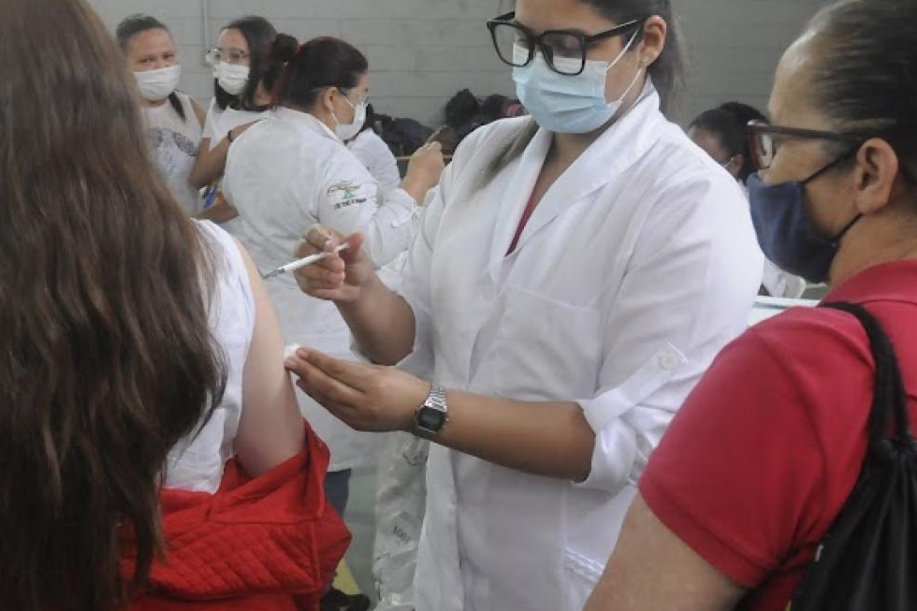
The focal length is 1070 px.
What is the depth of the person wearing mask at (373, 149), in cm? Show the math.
Opposite edges: (365, 113), (399, 186)
Real size ≈ 28.3 cm
Size in the image = √((399 − 365)² + (186 − 113)²) = 81 px
Distance from the camera = focal length × real size / size in the image = 1070 × 28.3 / 81 = 373.8 cm
